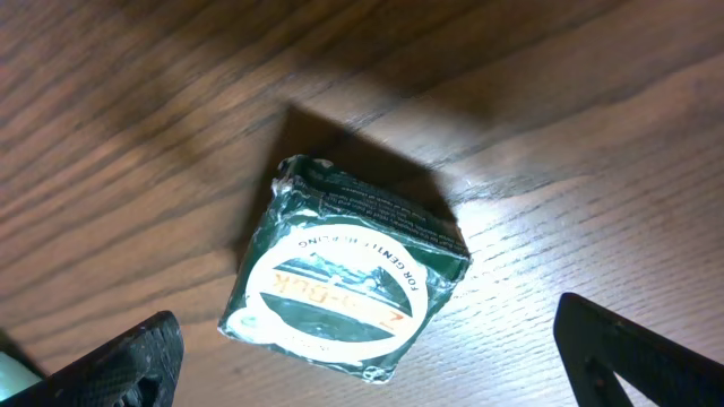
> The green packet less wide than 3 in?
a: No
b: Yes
b: Yes
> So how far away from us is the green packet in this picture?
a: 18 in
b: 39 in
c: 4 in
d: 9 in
c: 4 in
